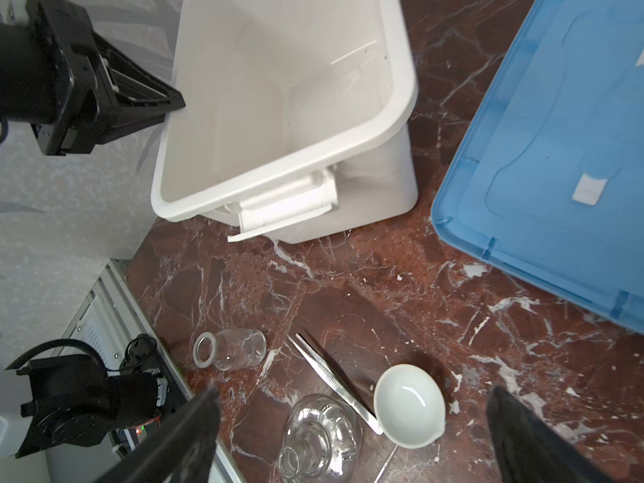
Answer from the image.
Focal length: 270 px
Suppose I mirror this picture across its horizontal axis. Would the blue lid then appear on the right or left? Answer: right
From the camera's view, which way should the gripper move to reach the blue lid: right or left? Answer: right
